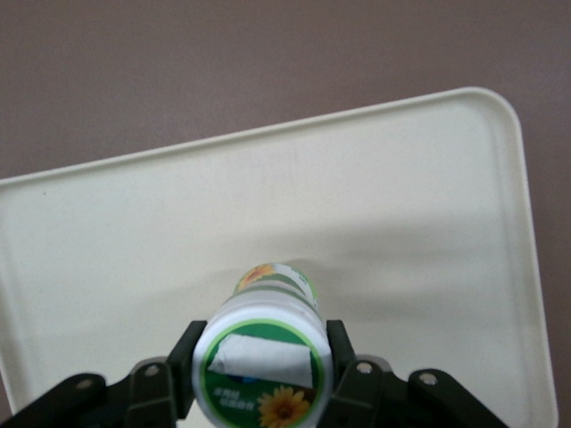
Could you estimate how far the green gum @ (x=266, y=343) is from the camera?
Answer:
about 0.127 m
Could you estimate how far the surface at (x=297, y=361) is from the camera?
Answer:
about 0.127 m
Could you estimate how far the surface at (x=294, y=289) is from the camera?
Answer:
about 0.164 m
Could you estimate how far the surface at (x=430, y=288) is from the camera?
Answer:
about 0.247 m
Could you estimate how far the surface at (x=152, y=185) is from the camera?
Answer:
about 0.245 m
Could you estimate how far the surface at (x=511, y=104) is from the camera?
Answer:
about 0.237 m
